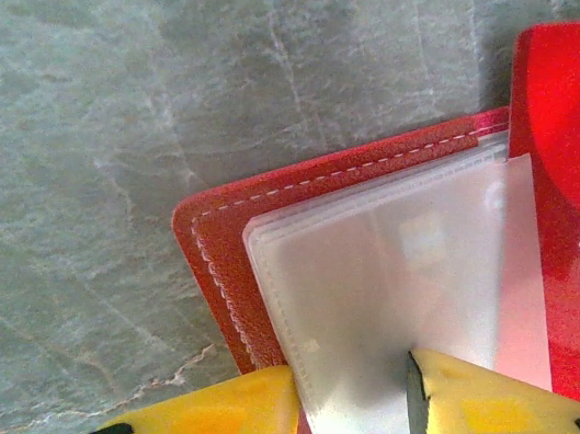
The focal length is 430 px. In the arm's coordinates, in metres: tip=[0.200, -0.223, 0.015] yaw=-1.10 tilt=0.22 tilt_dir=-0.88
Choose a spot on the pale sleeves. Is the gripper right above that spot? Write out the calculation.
Pale sleeves: at (384, 267)
Spot straight below the gripper: (351, 373)
Offset right in the picture ≈ 0.006 m
Offset up in the picture ≈ 0.027 m
Picture right, in the arm's axes = (cos(yaw), sin(yaw)) = (cos(-1.10), sin(-1.10)) = (0.454, -0.891)
Picture up, in the arm's axes = (-sin(yaw), cos(yaw)) = (0.891, 0.454)
Move = offset right * picture right + offset up * picture up = 0.006 * (0.454, -0.891) + 0.027 * (0.891, 0.454) = (0.027, 0.007) m
Goal = tip + move = (0.200, -0.223) + (0.027, 0.007) = (0.227, -0.216) m
Length of the move = sqrt(0.027^2 + 0.007^2) = 0.028 m
Lined up (within 0.02 m)? 0.028 >= 0.02, so no
